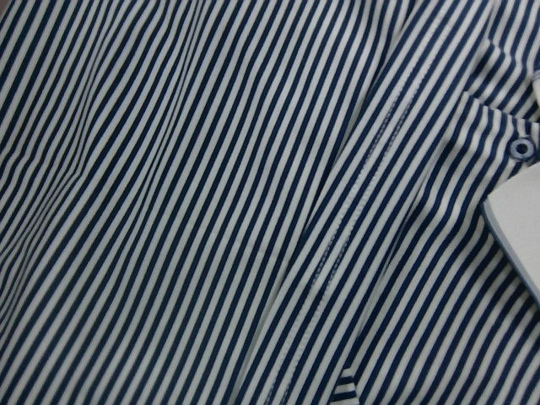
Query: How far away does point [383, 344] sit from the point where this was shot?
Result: About 0.181 m.
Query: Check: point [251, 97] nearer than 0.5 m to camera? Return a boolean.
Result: true
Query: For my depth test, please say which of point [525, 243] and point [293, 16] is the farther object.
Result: Point [293, 16] is further away.
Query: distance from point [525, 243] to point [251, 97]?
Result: Approximately 0.148 m.
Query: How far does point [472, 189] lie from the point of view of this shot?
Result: About 0.191 m.
